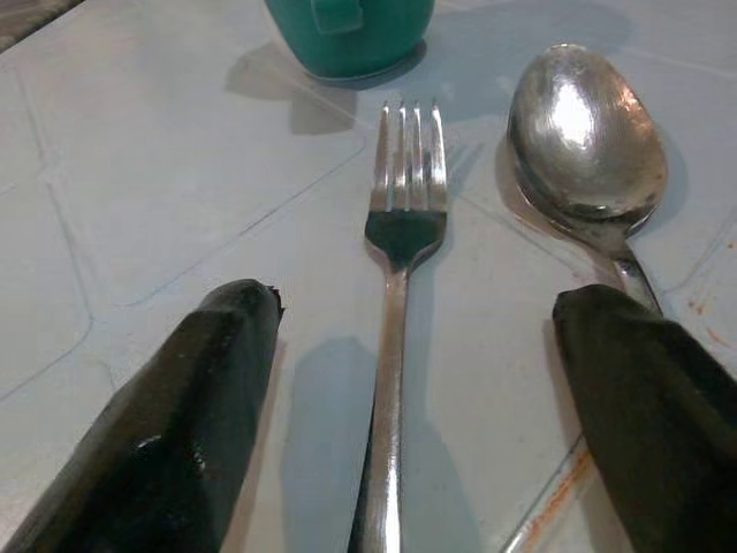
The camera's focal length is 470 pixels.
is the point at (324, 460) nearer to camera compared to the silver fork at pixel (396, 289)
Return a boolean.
true
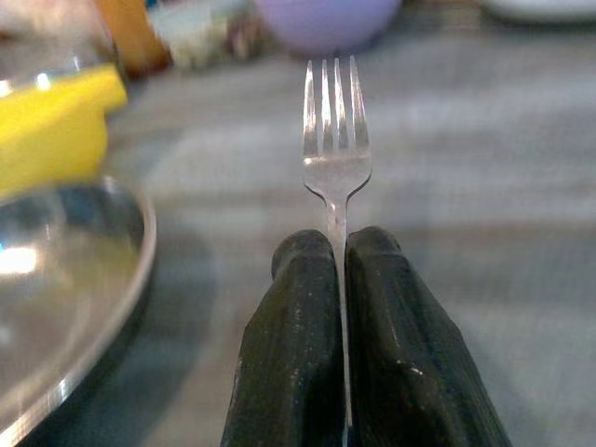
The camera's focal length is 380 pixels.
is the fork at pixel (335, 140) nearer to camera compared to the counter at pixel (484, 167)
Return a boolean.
true
